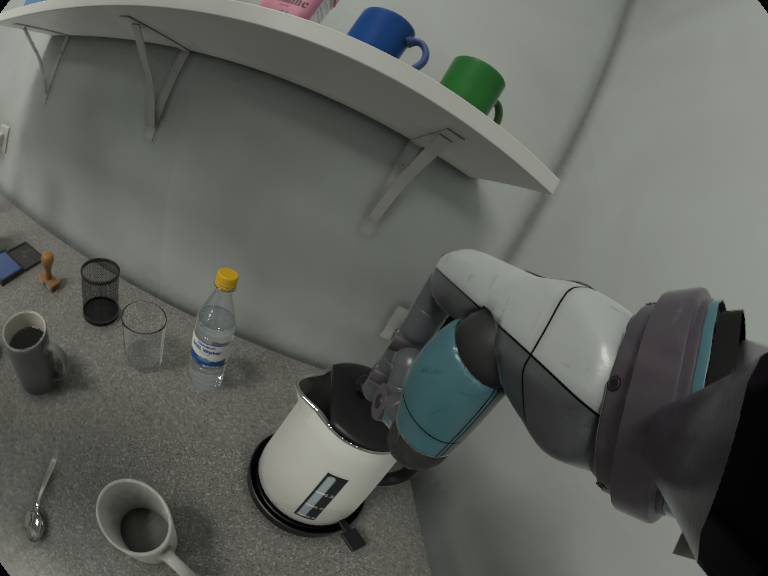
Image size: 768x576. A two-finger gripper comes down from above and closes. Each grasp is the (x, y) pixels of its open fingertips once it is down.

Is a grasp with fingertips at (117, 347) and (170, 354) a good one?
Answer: No

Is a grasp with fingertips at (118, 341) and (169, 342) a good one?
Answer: Yes

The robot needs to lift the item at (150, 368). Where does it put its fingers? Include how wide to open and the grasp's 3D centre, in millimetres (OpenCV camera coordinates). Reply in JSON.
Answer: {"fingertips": [[119, 342], [168, 344]], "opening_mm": 84, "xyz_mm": [-366, 85, 320]}

